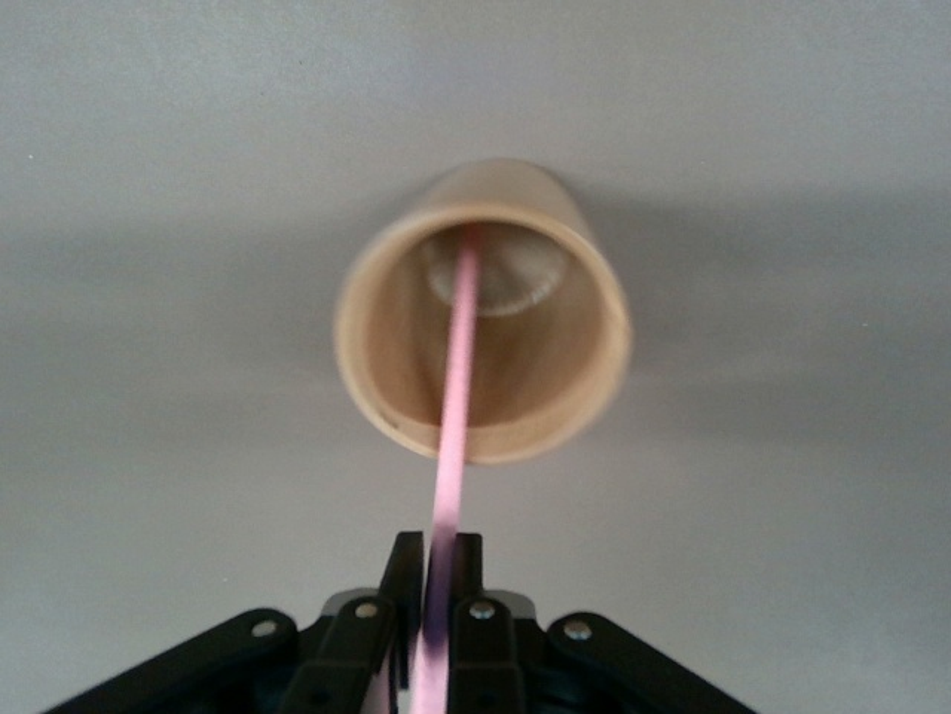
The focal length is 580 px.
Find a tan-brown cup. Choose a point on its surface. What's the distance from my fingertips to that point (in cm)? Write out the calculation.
Where the fingertips would meet: pixel (441, 568), depth ≈ 16.4 cm
Tan-brown cup: pixel (553, 330), depth ≈ 24.9 cm
Ahead = object depth - fingertip depth = 24.9 - 16.4 = 8.5 cm
Right of the fingertips ≈ 4.3 cm
Down from the fingertips ≈ -7.2 cm
Distance = sqrt(ahead^2 + right^2 + down^2) = sqrt(8.5^2 + 4.3^2 + (-7.2)^2) = 11.9 cm
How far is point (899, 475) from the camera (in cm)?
30.9
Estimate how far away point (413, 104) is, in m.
0.256
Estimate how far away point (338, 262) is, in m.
0.287
